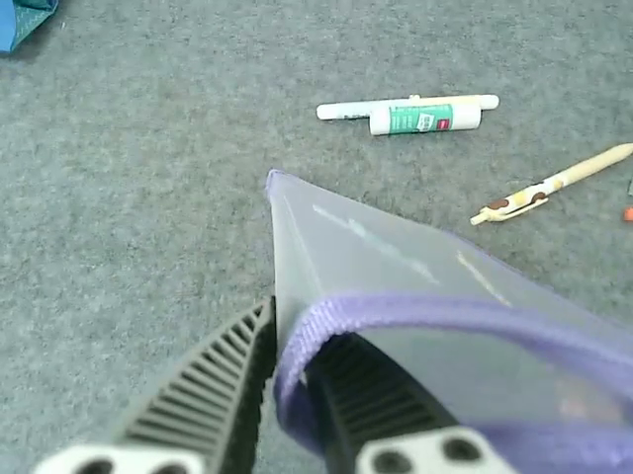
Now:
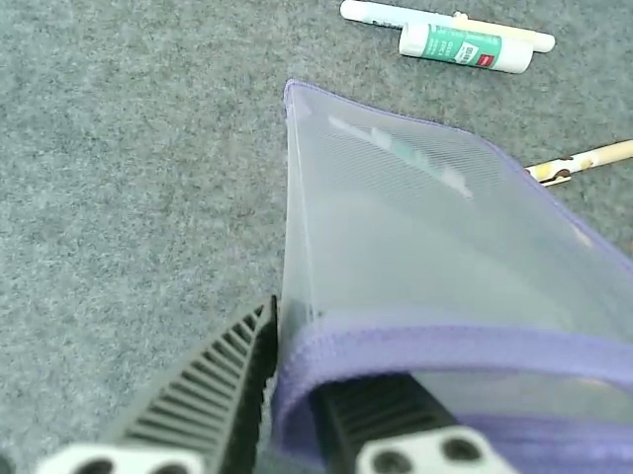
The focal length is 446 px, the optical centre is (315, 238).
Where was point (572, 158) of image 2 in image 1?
[543, 182]
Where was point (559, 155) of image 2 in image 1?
[531, 182]
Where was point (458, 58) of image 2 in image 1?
[420, 127]
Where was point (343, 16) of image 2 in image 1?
[320, 118]
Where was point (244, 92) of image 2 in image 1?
[251, 189]
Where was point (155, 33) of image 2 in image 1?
[176, 161]
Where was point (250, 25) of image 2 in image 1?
[248, 140]
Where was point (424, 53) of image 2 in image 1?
[391, 129]
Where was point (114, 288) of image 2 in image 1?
[162, 369]
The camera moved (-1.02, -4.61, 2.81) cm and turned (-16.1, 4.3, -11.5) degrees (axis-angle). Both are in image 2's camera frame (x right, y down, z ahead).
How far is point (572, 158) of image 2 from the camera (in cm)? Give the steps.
Match in image 1: (543, 182)
Lens distortion: small
Corrected for the turn = (543, 182) rotated by (16.1, -4.3, 11.5) degrees = (534, 98)
Parallax in y = 98 - 158 = -60 px
Pixels from centre = 98 - 238 = -140 px
Depth = (focal length * move down - pixels from centre * move ahead) / parallax = (446 * (-4.61) - (-140) * 2.81) / (-60) = (-2056.06 - (-393.4)) / (-60) = -1662.66 / (-60) = 27.7 cm
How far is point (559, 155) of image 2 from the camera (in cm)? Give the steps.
Match in image 1: (531, 182)
Lens distortion: small
Corrected for the turn = (531, 182) rotated by (16.1, -4.3, 11.5) degrees = (523, 96)
Parallax in y = 96 - 155 = -59 px
Pixels from centre = 96 - 238 = -142 px
Depth = (focal length * move down - pixels from centre * move ahead) / parallax = (446 * (-4.61) - (-142) * 2.81) / (-59) = (-2056.06 - (-399.02)) / (-59) = -1657.04 / (-59) = 28.1 cm
